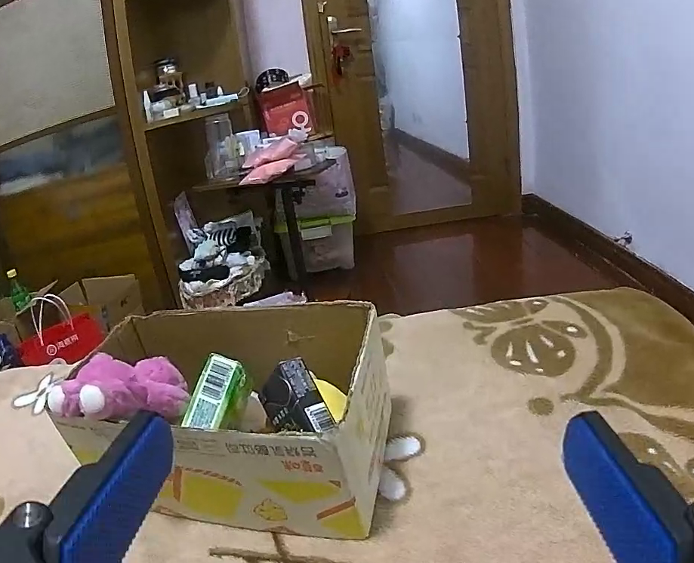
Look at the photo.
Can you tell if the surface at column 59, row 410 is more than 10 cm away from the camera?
yes
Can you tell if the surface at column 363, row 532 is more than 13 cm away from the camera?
yes
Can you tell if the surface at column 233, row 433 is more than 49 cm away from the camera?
no
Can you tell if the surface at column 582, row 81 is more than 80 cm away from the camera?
yes
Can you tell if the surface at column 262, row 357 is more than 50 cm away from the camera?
no
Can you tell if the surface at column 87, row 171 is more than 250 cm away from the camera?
no
